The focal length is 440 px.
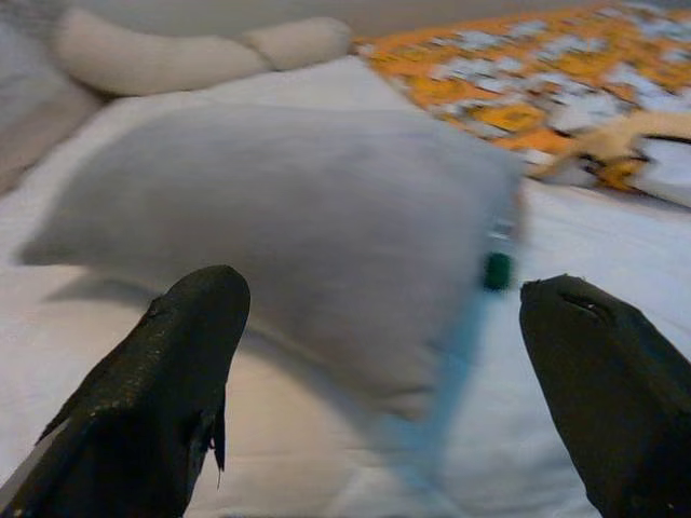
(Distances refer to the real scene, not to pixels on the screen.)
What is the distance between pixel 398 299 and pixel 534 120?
0.507 meters

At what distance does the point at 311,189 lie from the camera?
29.1 centimetres

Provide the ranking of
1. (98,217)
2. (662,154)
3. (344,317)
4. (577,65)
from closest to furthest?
1. (344,317)
2. (98,217)
3. (662,154)
4. (577,65)

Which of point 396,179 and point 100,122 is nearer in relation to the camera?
point 396,179

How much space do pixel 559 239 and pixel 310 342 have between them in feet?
0.961

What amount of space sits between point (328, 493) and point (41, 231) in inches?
13.30

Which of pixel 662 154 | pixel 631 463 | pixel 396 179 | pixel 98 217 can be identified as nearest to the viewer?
pixel 631 463

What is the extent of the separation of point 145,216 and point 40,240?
0.144 metres

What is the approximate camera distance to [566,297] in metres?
0.086

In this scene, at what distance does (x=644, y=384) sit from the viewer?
0.065 m

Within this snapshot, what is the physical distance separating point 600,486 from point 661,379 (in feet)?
0.072

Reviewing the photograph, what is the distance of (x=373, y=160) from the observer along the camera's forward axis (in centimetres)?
30.9

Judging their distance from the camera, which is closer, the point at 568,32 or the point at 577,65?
the point at 577,65

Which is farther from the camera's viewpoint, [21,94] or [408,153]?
[21,94]

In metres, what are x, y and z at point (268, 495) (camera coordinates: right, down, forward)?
(-0.055, 0.161, 0.303)

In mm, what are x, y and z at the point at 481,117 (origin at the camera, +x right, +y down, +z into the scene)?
(208, -228, 689)

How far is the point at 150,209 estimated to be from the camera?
32.9 centimetres

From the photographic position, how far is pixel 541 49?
0.951 metres

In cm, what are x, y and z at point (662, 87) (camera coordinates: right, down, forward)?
(48.3, -26.9, 67.3)

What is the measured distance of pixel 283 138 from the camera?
33.2 cm

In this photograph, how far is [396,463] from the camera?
30.6 centimetres

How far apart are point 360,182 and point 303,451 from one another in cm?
19.0

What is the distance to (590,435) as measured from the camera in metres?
0.075
